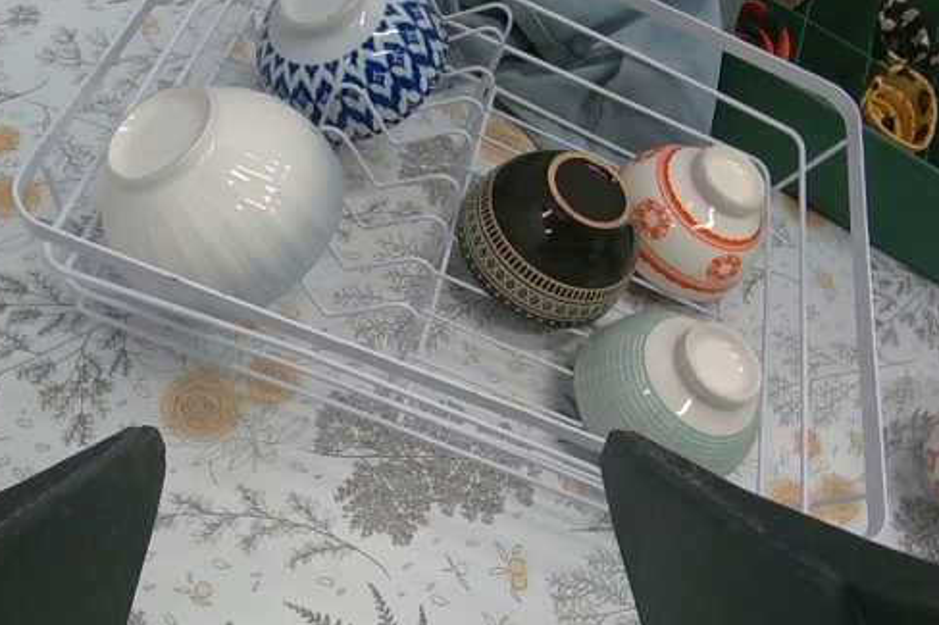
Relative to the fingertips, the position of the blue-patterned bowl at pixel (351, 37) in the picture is higher.
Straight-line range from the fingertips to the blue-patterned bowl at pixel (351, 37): 31.1 centimetres.
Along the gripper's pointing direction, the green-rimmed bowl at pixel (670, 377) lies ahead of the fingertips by 16.2 centimetres.
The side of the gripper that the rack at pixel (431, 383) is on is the right.
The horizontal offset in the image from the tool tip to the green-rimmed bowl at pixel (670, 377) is 14.7 centimetres right.
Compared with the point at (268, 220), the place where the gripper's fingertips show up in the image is lower.
